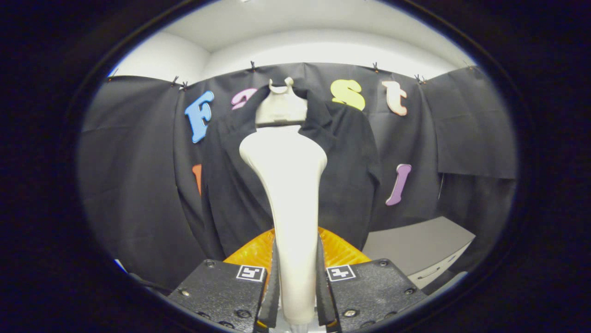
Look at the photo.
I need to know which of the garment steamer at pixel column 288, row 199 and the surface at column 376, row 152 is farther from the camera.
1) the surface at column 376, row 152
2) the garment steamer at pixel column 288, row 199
1) the surface at column 376, row 152

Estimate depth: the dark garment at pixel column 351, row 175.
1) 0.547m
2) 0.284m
2) 0.284m

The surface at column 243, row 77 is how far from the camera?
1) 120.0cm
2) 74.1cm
2) 74.1cm

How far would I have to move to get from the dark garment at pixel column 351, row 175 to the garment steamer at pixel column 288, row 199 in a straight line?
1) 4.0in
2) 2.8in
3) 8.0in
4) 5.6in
3) 8.0in

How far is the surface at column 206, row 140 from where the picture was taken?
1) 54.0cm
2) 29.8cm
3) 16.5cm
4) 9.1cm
2) 29.8cm

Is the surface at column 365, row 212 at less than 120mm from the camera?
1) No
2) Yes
1) No

